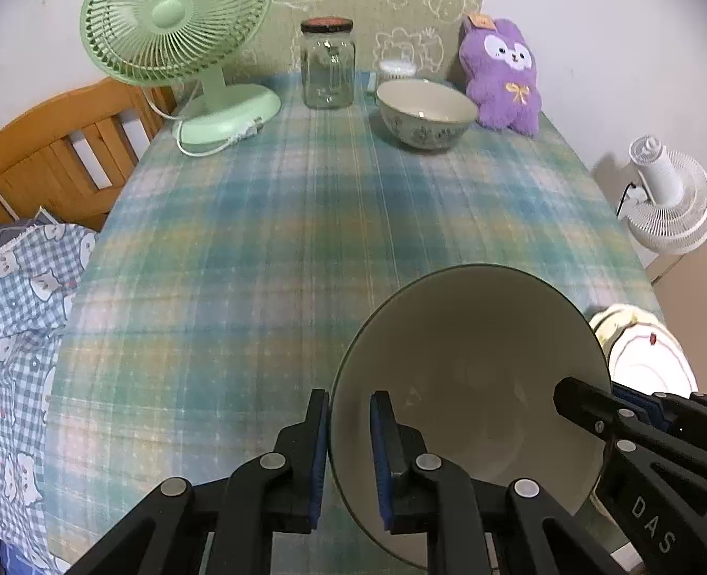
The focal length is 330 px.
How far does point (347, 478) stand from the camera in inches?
4.14

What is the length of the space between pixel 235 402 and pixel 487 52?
563 millimetres

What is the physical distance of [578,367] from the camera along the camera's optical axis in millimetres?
120

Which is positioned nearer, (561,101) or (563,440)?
(563,440)

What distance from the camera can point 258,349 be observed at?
24.0cm

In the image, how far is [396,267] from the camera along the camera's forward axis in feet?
0.936

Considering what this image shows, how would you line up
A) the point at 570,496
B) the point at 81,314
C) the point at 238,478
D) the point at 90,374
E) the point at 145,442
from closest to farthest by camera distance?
the point at 238,478
the point at 570,496
the point at 145,442
the point at 90,374
the point at 81,314

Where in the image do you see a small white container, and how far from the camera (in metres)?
(397, 71), 0.383 metres

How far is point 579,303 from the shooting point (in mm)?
275

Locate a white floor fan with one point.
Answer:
[671,195]

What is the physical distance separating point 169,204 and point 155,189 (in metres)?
0.045

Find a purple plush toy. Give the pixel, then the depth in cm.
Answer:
(505,79), 38.1 cm

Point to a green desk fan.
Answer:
(181, 21)

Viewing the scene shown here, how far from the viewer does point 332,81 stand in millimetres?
389

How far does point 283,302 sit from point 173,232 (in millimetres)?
155

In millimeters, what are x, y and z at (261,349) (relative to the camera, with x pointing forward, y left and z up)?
(240, 71, -47)

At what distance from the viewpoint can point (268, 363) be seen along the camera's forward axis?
0.770ft

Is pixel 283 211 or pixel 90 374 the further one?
pixel 283 211

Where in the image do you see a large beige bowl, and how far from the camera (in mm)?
(471,395), 141 mm

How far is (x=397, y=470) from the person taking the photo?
70 millimetres

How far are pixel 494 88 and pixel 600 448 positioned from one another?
19.21 inches

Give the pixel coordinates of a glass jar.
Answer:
(327,71)

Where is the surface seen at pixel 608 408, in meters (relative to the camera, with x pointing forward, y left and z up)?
(0.092, -0.102, -0.045)
